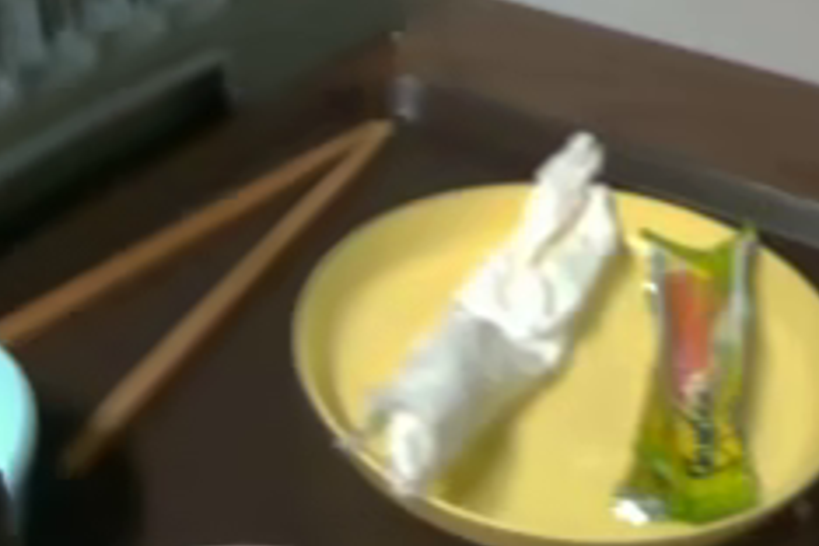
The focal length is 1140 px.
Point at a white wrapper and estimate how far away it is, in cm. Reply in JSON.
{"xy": [491, 351], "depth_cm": 36.6}
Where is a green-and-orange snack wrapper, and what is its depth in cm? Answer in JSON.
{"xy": [694, 484], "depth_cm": 33.5}
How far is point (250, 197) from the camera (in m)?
0.459
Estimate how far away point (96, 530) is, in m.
0.314
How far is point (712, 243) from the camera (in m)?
0.439
